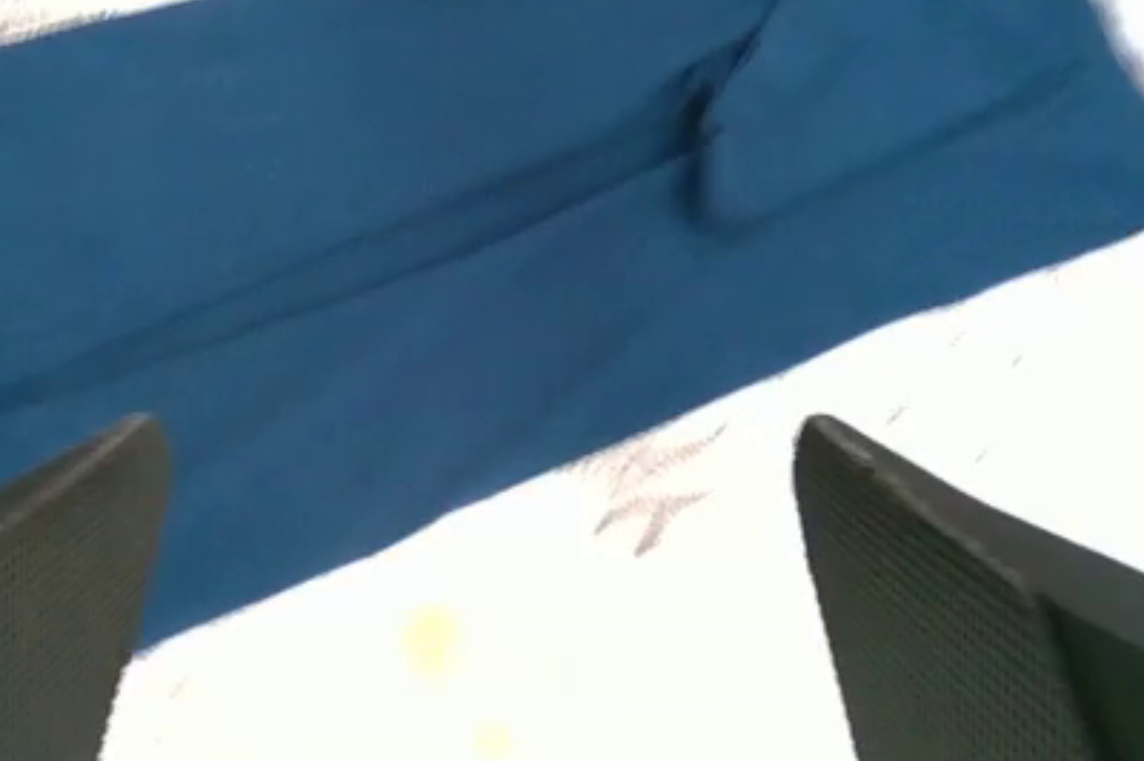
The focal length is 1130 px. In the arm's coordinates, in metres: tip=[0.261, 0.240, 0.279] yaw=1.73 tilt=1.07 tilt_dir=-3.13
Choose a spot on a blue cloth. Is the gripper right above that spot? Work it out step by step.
Blue cloth: pixel (418, 224)
Spot straight below the gripper: (294, 475)
Gap right in the picture: about 0.044 m
Gap up in the picture: about 0.094 m
Picture right, in the arm's axes = (cos(yaw), sin(yaw)) = (cos(1.73), sin(1.73)) = (-0.159, 0.987)
Picture up, in the arm's axes = (-sin(yaw), cos(yaw)) = (-0.987, -0.159)
Move = gap right * picture right + gap up * picture up = 0.044 * (-0.159, 0.987) + 0.094 * (-0.987, -0.159) = (-0.100, 0.028) m
New position = tip + move = (0.261, 0.240) + (-0.100, 0.028) = (0.161, 0.268) m
Distance to move = sqrt((-0.100)^2 + 0.028^2) = 0.104 m
Lined up (within 0.02 m)? 0.104 >= 0.02, so no
